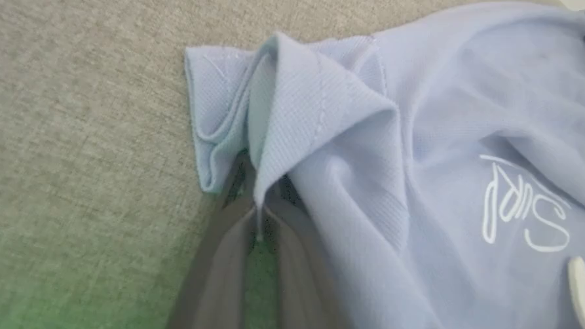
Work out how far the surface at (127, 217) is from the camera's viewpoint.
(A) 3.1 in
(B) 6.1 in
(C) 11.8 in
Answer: (A)
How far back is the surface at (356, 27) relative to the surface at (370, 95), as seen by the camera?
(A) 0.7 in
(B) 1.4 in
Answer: (B)
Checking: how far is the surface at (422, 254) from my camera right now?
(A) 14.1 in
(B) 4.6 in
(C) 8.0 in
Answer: (B)
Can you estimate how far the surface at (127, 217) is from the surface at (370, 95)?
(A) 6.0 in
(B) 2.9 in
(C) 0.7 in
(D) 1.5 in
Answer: (B)
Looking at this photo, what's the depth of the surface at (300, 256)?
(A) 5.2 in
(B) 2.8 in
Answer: (B)
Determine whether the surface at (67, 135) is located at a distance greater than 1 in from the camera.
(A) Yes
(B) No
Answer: (A)
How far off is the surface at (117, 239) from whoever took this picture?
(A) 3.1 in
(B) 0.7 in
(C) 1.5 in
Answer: (A)
